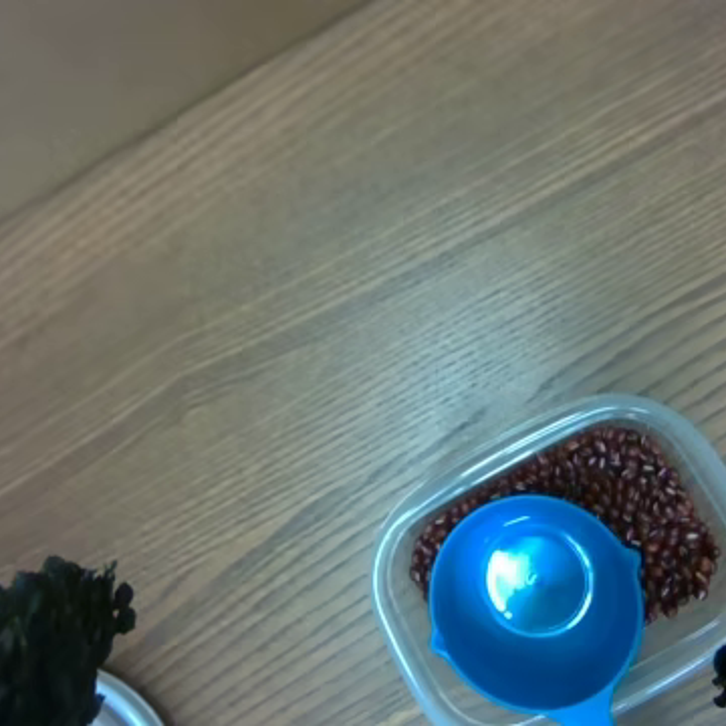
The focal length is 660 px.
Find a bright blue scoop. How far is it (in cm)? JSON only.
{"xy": [537, 587], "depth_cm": 30.5}
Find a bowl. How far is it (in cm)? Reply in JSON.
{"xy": [684, 638], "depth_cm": 26.9}
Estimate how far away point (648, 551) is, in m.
0.30
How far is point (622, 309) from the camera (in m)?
0.36
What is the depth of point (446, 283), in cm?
37.4
